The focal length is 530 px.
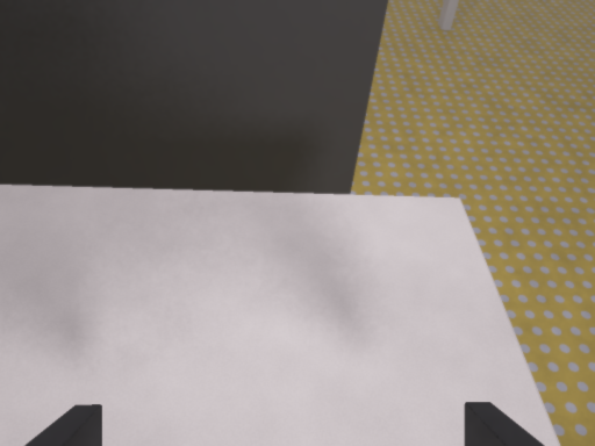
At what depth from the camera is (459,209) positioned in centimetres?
28.0

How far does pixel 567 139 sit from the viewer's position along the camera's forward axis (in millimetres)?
1516

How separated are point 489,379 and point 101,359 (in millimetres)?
150

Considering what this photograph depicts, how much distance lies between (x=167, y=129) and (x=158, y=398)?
0.436 metres

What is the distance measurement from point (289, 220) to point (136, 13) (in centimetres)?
33.4

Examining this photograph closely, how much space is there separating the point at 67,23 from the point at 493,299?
45.6 cm

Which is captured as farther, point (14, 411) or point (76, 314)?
point (76, 314)

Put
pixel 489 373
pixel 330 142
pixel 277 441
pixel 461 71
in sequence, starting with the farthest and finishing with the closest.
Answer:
pixel 461 71, pixel 330 142, pixel 489 373, pixel 277 441

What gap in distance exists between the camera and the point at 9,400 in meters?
0.186

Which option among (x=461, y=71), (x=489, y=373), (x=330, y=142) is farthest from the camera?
(x=461, y=71)

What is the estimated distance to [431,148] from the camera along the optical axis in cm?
143.3

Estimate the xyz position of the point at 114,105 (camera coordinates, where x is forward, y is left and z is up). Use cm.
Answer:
(55.9, 19.3, 12.4)

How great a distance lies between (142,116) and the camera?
0.570 m

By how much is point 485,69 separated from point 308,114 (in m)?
1.426

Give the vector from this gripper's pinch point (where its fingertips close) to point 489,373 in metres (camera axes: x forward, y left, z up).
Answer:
(0.071, -0.079, -0.002)

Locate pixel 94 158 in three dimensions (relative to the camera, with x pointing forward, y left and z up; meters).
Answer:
(0.605, 0.231, 0.074)

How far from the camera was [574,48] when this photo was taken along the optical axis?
1977 mm

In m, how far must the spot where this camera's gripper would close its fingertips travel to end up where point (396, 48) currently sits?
1.877

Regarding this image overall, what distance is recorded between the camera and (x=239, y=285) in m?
0.231

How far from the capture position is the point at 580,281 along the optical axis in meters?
1.120

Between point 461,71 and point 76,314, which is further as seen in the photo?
point 461,71

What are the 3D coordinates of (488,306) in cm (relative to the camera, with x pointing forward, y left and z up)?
(23.4, -8.4, -3.7)

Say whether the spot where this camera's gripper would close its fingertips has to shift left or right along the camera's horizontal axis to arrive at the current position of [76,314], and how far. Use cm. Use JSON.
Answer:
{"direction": "left", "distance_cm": 8.6}

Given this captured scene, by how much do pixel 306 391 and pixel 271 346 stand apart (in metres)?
0.023

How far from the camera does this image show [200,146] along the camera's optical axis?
0.601 m
